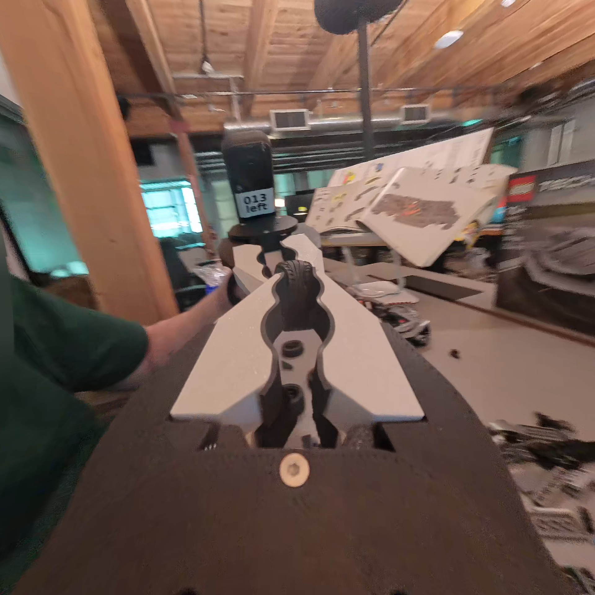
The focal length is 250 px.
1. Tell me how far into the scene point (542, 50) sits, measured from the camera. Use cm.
431.7 centimetres
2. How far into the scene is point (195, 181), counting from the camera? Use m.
4.920 metres
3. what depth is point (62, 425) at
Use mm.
263 millimetres
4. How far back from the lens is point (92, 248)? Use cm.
72.5 centimetres
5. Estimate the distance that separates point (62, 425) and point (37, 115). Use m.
0.801 metres
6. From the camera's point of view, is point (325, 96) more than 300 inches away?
no
